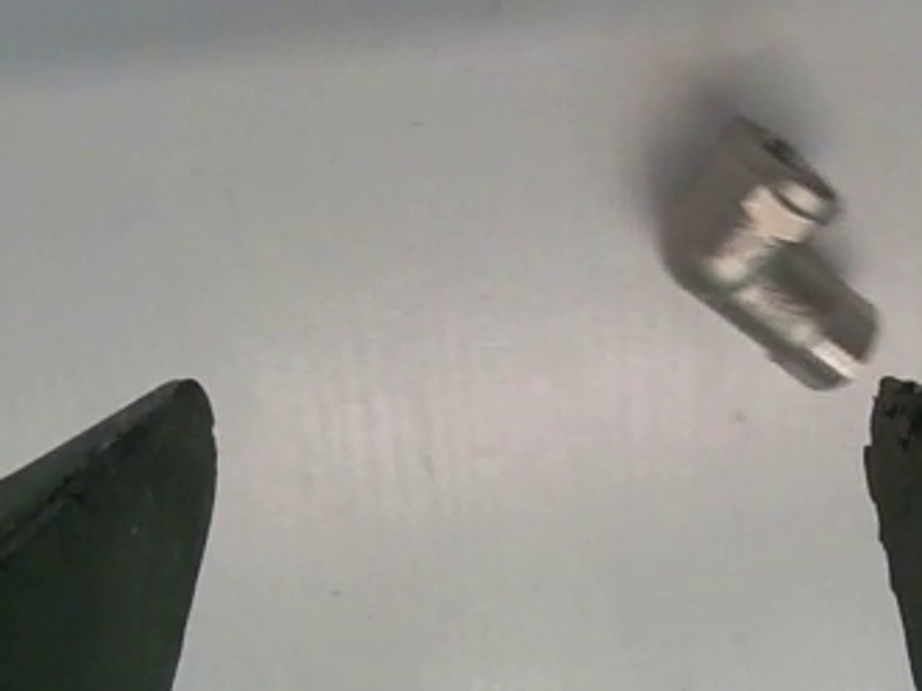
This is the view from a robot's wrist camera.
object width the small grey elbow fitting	4.4 cm
